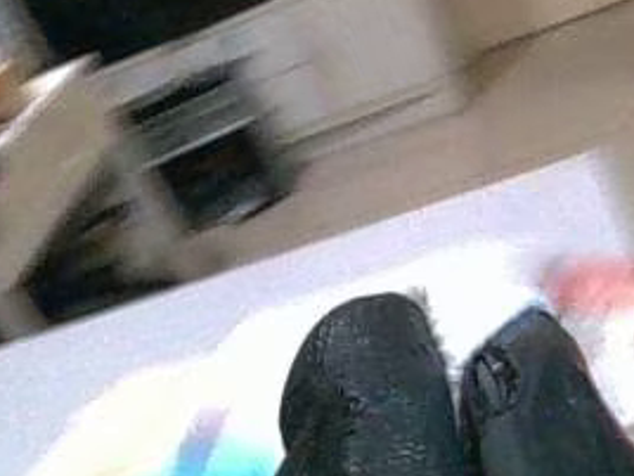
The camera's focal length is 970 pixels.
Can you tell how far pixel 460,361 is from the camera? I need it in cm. Around 8.3cm.
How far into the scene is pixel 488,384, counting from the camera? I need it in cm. The camera is 7.8cm from pixel 488,384.
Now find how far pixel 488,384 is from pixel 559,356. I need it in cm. 0.7cm or so.
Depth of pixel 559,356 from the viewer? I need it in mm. Maybe 79mm.
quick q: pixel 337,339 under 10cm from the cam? yes
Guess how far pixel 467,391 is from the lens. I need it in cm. Depth: 7.9cm.
